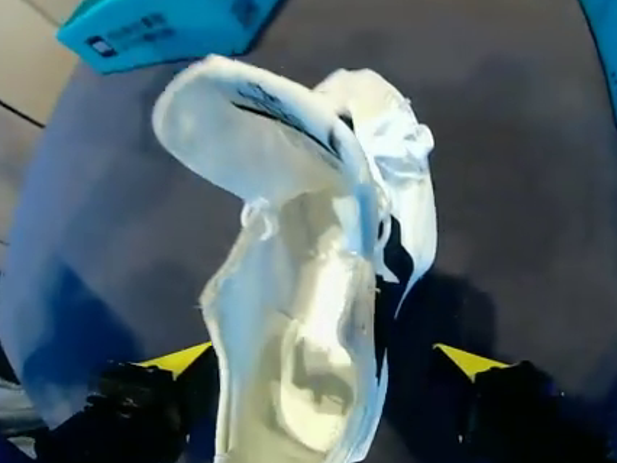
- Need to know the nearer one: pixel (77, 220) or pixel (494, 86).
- pixel (494, 86)
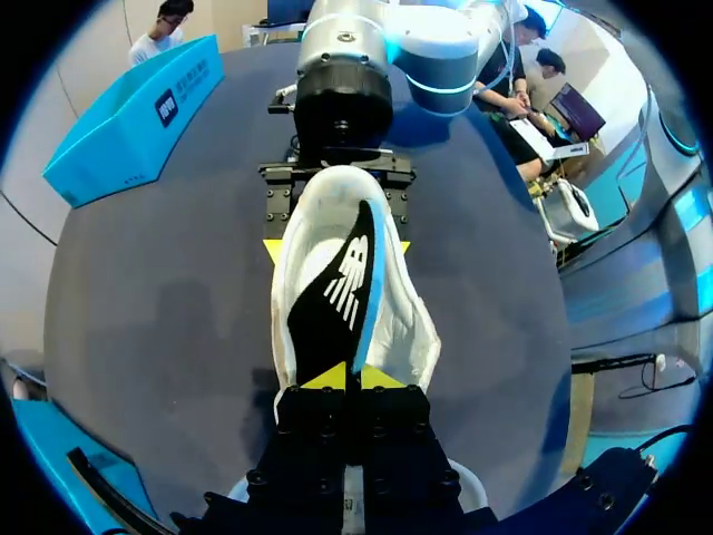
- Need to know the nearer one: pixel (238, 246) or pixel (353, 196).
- pixel (353, 196)
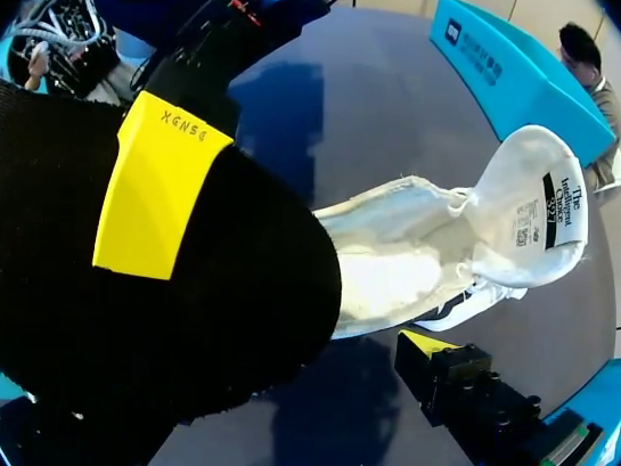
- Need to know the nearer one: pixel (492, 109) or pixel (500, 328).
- pixel (500, 328)
